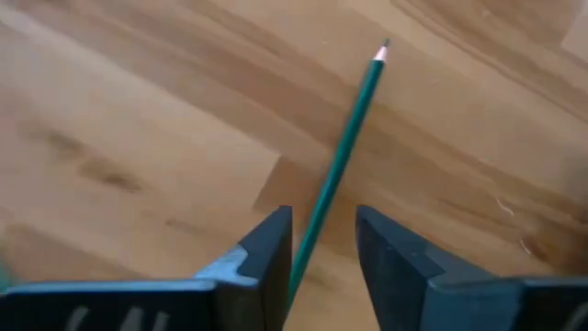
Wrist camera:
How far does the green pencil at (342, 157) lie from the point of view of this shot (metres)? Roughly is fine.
0.16
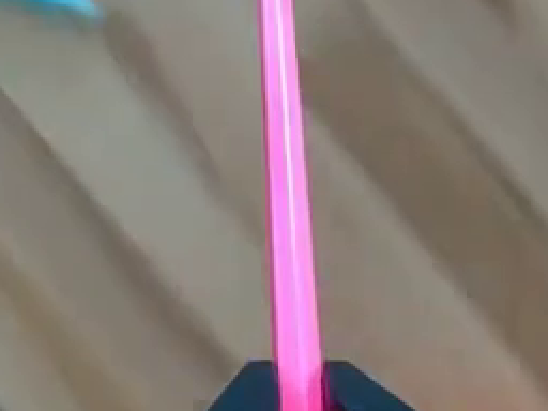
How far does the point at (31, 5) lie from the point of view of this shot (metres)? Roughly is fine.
0.27
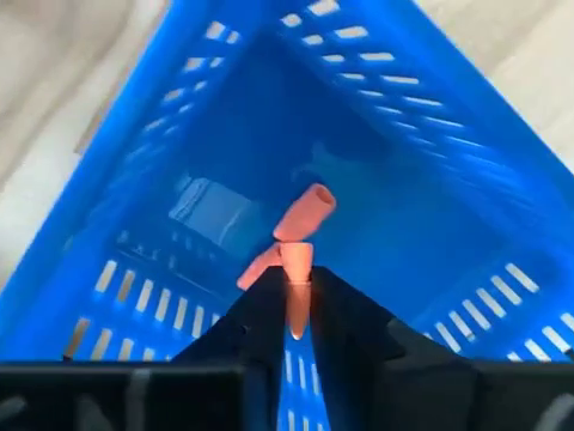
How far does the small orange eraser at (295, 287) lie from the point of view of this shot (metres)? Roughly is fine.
0.10
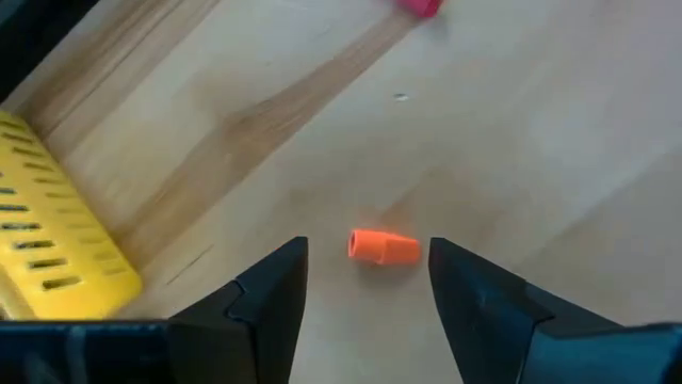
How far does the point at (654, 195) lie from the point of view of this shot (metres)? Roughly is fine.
0.11
